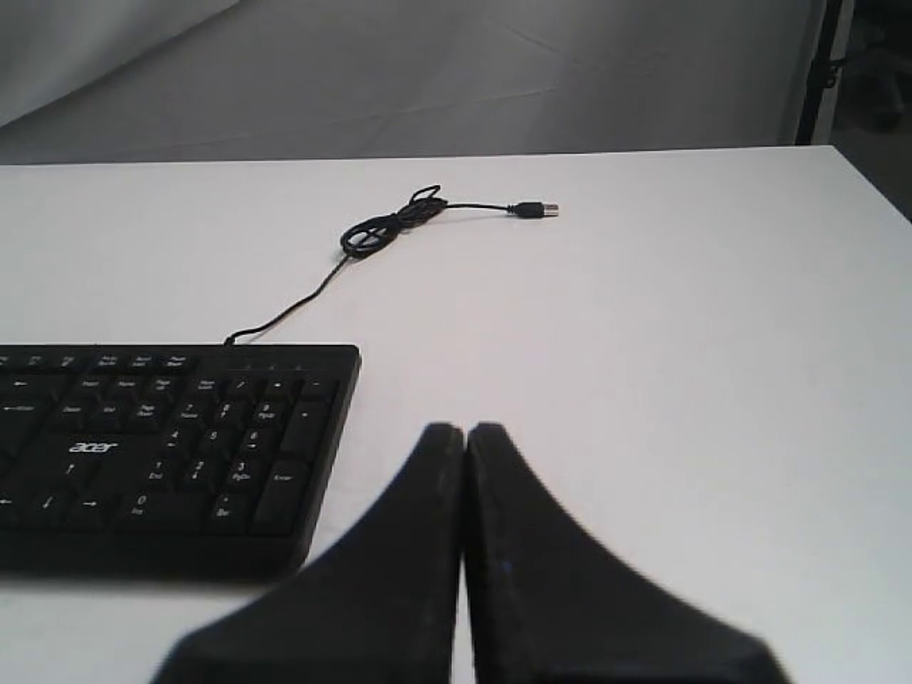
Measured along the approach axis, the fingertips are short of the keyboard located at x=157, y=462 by 18 centimeters.
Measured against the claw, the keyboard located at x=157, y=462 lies left.
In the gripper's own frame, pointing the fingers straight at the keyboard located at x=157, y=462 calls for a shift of 14 centimeters left and 10 centimeters down.
